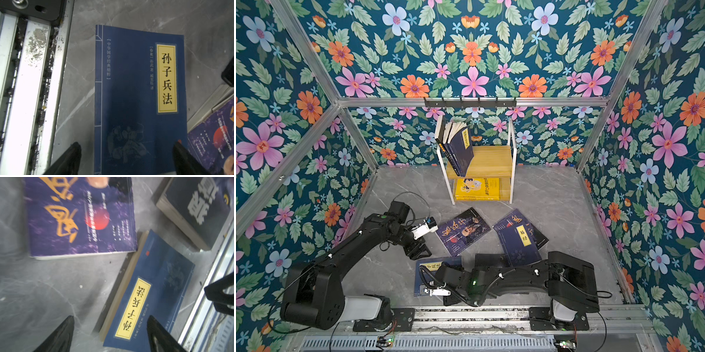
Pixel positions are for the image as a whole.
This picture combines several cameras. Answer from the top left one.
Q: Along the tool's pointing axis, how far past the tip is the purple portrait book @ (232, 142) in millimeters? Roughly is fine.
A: 77 mm
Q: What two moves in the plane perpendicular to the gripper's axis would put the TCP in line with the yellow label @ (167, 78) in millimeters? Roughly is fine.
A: 63 mm right, 13 mm up
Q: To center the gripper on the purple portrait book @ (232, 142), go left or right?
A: right
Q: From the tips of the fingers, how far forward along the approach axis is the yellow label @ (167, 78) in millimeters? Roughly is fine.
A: 92 mm
